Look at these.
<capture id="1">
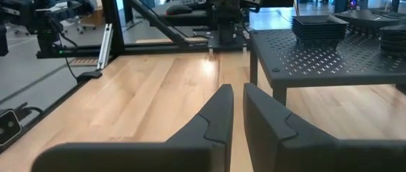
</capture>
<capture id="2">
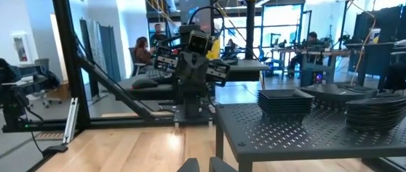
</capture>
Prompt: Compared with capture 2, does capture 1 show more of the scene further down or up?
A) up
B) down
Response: B)

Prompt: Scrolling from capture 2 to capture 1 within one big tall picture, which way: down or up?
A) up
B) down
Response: B)

